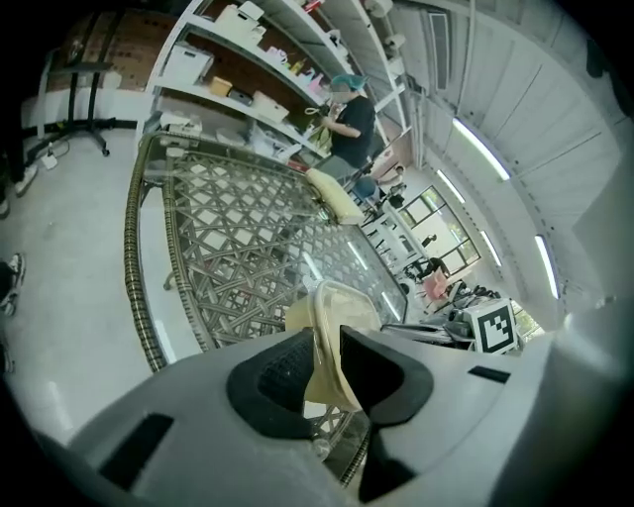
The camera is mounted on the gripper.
I'm trying to tell which is farther from the camera, the spot at 338,202 or the spot at 348,274.
[A] the spot at 348,274
[B] the spot at 338,202

B

Tell me the distance from the viewpoint to the spot at 253,174.
[A] 309 mm
[B] 185 mm

A

In terms of distance from the camera, does the spot at 415,176 exceed the spot at 395,123?
[A] Yes
[B] No

A

Does the camera see the spot at 263,213 from a shorter distance than the spot at 355,254?
[A] No
[B] Yes

B

Please give distance of the spot at 253,174 from the spot at 263,213.
[A] 128 mm
[B] 230 mm

A

